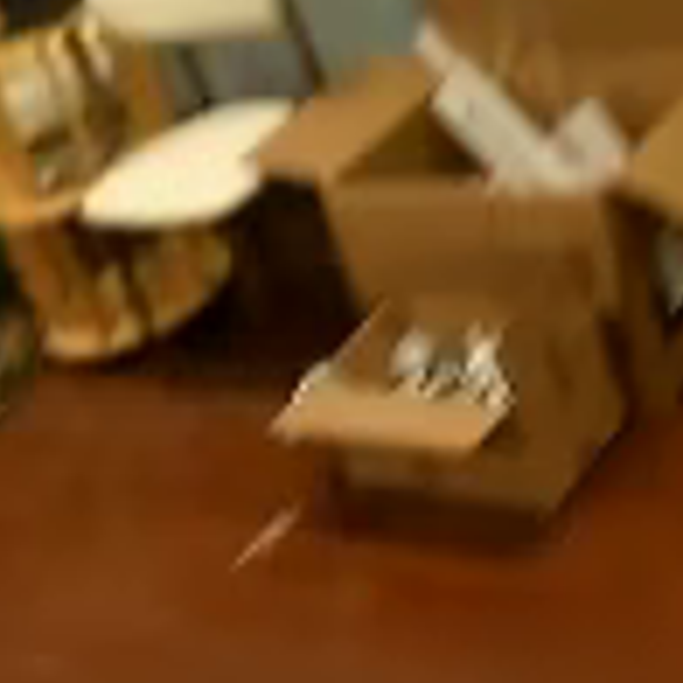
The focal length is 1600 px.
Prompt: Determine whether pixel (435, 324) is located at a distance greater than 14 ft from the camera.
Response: No

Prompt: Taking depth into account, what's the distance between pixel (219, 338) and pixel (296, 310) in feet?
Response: About 0.4 ft

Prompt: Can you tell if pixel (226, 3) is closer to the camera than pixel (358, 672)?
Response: No

